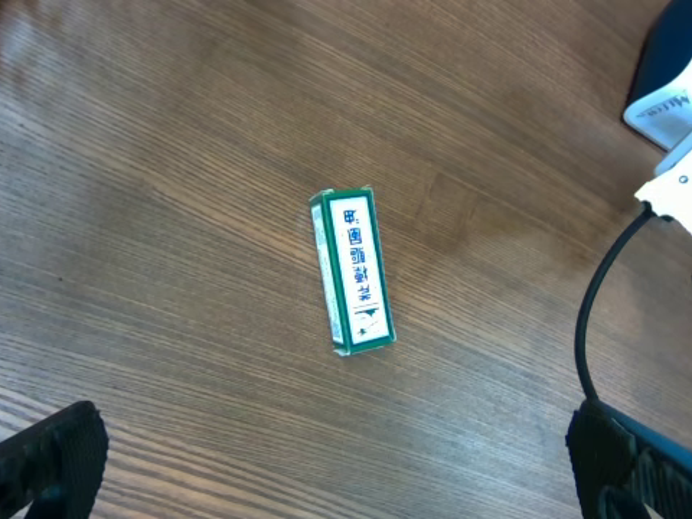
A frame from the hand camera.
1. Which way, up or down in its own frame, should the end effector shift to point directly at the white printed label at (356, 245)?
In the gripper's own frame, the vertical direction toward the white printed label at (356, 245) is down.
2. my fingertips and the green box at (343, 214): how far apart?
The Euclidean distance from the gripper fingertips to the green box at (343, 214) is 7.3 inches.
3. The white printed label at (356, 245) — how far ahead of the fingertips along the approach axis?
Ignoring sideways offset, the white printed label at (356, 245) is ahead of the fingertips along the gripper's pointing direction by 7.0 inches.
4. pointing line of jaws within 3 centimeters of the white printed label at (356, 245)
nope
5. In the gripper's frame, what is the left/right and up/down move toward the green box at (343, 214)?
Aligning the claw with the green box at (343, 214) in gripper coordinates takes 0.1 inches to the right and 0.9 inches down.
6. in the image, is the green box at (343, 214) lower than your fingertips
Nope.
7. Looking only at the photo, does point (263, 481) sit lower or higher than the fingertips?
Point (263, 481) is lower in the photo.
